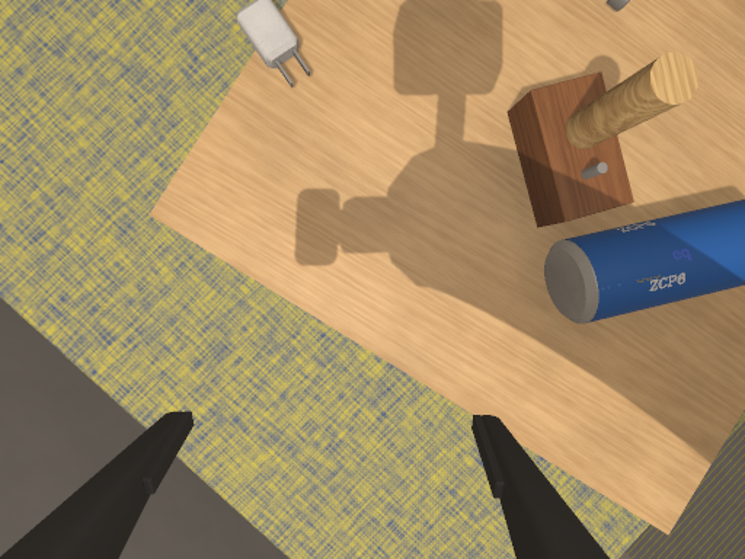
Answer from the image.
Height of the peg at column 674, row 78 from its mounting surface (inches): 2.6 inches
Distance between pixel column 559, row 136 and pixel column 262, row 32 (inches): 7.3 inches
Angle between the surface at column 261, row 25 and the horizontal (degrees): 0°
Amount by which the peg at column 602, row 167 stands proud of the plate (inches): 0.6 inches
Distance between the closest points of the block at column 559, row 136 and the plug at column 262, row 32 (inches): 5.2 inches
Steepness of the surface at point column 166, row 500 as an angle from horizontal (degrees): 90°
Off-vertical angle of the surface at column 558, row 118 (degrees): 89°
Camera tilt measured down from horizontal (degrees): 85°
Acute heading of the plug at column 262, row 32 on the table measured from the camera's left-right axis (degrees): 55°
